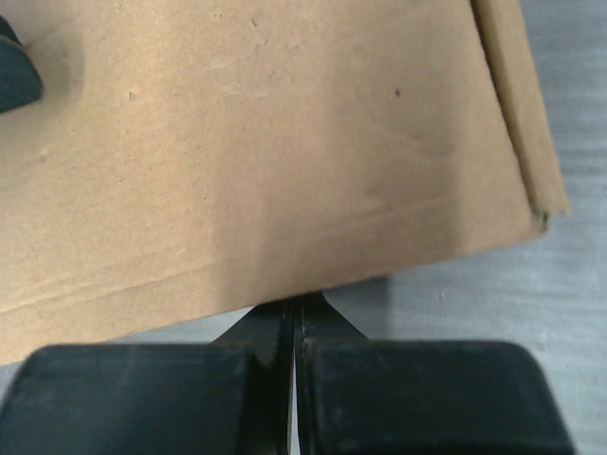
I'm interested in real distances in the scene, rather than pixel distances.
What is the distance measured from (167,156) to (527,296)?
0.409 ft

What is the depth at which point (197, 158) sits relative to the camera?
9.2 centimetres

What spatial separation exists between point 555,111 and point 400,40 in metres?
0.075

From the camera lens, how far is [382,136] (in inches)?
3.17

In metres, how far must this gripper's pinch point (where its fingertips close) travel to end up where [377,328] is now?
0.039

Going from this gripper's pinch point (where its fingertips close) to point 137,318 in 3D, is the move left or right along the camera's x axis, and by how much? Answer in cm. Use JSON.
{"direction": "left", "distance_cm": 4.1}

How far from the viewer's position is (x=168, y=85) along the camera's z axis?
94 mm

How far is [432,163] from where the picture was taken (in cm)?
7.9

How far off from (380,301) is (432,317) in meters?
0.019

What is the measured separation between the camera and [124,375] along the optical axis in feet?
0.108

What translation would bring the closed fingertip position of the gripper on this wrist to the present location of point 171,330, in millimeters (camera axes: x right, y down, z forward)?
(-57, 28, 23)

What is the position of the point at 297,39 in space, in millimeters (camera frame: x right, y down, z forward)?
(0, -43, 83)

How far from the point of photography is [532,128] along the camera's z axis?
0.080 m

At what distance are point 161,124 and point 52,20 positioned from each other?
4.6cm

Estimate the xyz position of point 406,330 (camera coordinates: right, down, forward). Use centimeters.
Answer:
(4.1, 3.7, 14.1)

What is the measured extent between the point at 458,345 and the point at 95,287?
9.8 centimetres

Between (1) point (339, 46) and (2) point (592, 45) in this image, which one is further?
(2) point (592, 45)

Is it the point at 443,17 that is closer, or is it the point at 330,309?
the point at 443,17

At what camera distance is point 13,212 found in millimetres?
109

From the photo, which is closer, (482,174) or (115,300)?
(482,174)

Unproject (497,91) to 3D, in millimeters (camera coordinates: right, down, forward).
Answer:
(43, -30, 79)

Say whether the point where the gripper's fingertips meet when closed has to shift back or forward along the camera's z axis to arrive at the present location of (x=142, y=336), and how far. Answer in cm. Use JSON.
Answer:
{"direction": "forward", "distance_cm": 2.8}

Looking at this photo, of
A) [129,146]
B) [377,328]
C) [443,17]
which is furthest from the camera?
[377,328]

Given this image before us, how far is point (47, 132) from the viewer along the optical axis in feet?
0.345

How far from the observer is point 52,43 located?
4.04 inches

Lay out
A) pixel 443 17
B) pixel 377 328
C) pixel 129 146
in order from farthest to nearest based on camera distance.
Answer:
1. pixel 377 328
2. pixel 129 146
3. pixel 443 17
